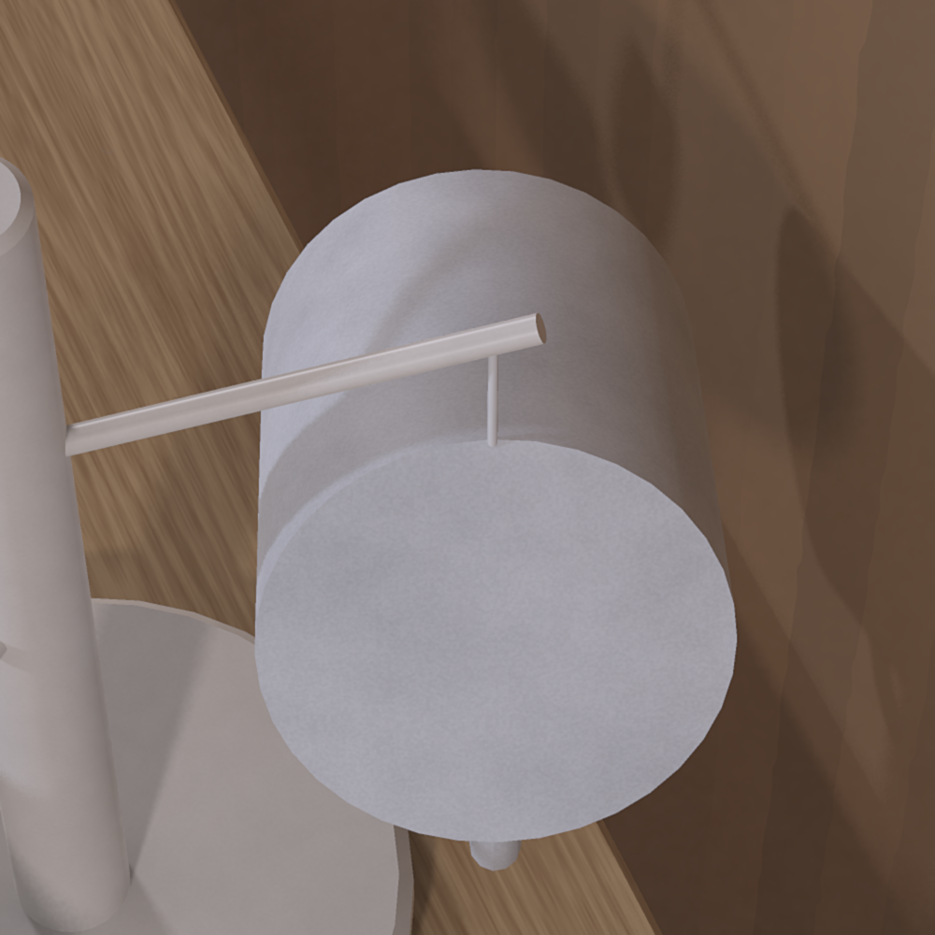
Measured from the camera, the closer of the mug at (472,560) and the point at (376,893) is the mug at (472,560).
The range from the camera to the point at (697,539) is 74.8 centimetres.
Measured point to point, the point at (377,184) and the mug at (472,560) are 45.9 centimetres apart.
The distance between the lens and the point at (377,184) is 119.7 centimetres.
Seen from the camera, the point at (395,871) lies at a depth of 87.2 centimetres.
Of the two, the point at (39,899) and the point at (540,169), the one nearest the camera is the point at (39,899).
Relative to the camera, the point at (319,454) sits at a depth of 75.8 centimetres.
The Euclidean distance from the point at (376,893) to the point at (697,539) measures 15.4 centimetres.
